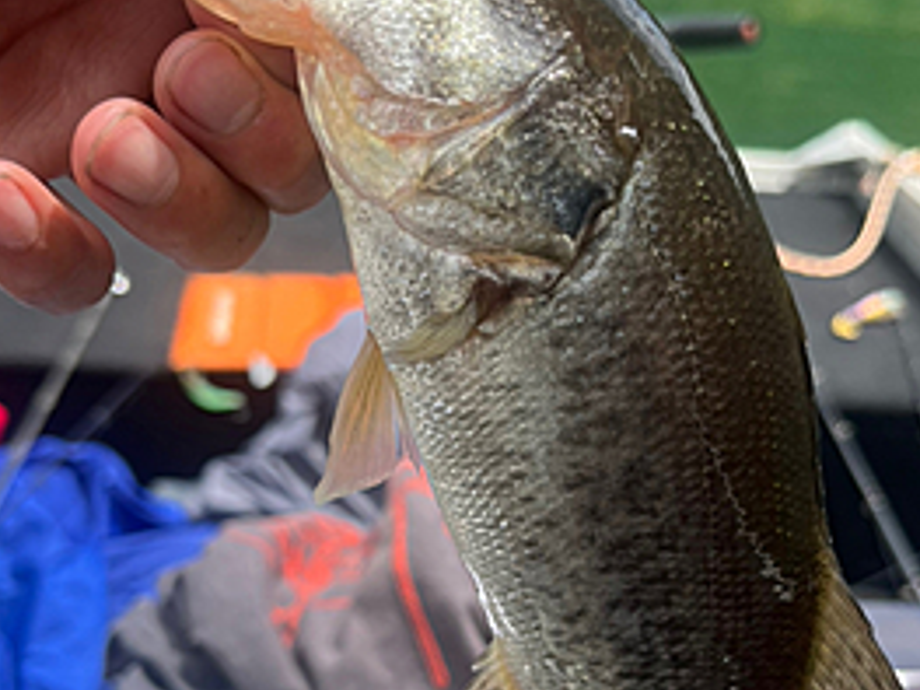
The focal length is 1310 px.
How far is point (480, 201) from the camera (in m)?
0.272
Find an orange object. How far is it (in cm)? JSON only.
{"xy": [257, 316], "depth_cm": 96.6}
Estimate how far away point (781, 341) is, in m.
0.270
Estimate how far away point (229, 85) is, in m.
0.340
